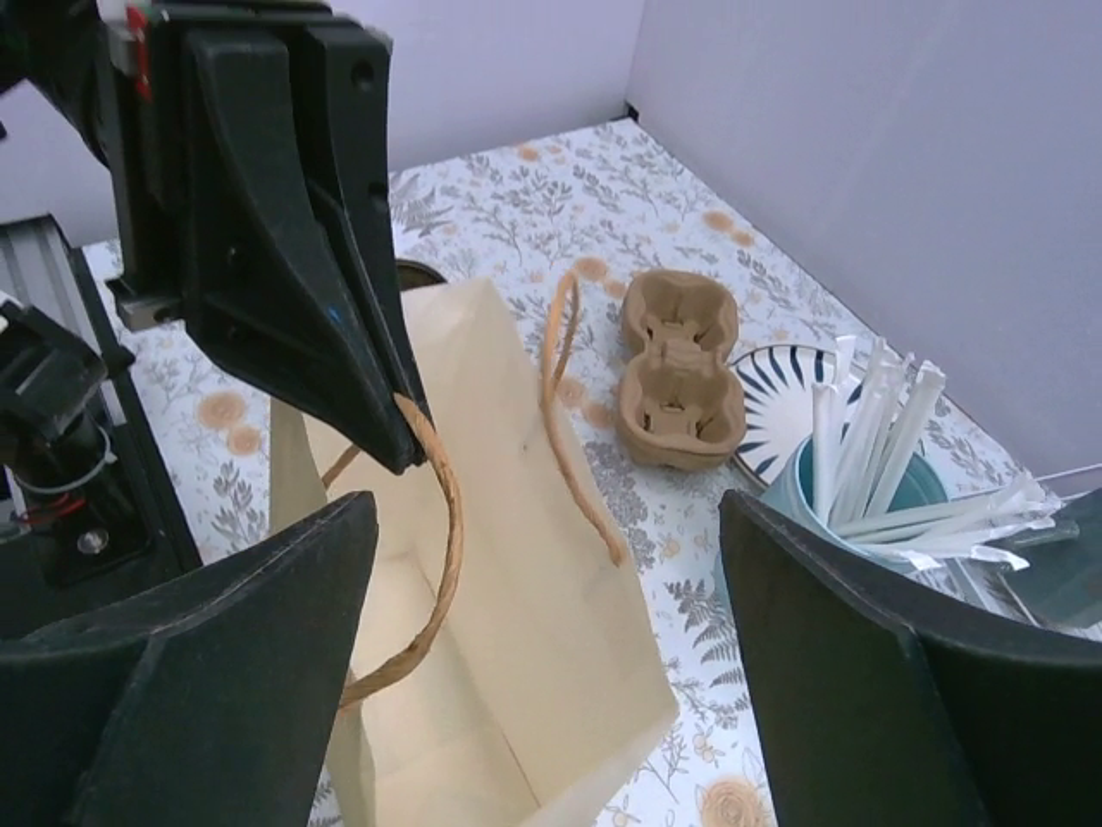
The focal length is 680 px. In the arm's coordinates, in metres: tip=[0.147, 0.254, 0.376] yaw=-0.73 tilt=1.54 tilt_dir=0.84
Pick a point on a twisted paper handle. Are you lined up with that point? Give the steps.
Twisted paper handle: pixel (431, 440)
Spot straight below the gripper: (477, 799)
Gap right in the picture: about -0.031 m
Gap up in the picture: about 0.043 m
Picture right, in the arm's axes = (cos(yaw), sin(yaw)) = (cos(-0.73), sin(-0.73)) = (0.745, -0.667)
Picture up, in the arm's axes = (-sin(yaw), cos(yaw)) = (0.667, 0.745)
Move = gap right * picture right + gap up * picture up = -0.031 * (0.745, -0.667) + 0.043 * (0.667, 0.745) = (0.006, 0.053) m
Target = tip + move = (0.147, 0.254) + (0.006, 0.053) = (0.153, 0.307) m
Length of the move = sqrt(0.006^2 + 0.053^2) = 0.053 m
Lined up (within 0.02 m)? 0.053 >= 0.02, so no
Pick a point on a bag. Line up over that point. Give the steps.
Bag: pixel (507, 679)
Spot straight below the gripper: (477, 799)
Gap right in the picture: about 0.012 m
Gap up in the picture: about 0.060 m
Picture right, in the arm's axes = (cos(yaw), sin(yaw)) = (cos(-0.73), sin(-0.73)) = (0.745, -0.667)
Picture up, in the arm's axes = (-sin(yaw), cos(yaw)) = (0.667, 0.745)
Move = gap right * picture right + gap up * picture up = 0.012 * (0.745, -0.667) + 0.060 * (0.667, 0.745) = (0.049, 0.037) m
Target = tip + move = (0.147, 0.254) + (0.049, 0.037) = (0.196, 0.291) m
Length of the move = sqrt(0.049^2 + 0.037^2) = 0.061 m
Lined up before moving (within 0.02 m)? 0.061 >= 0.02, so no
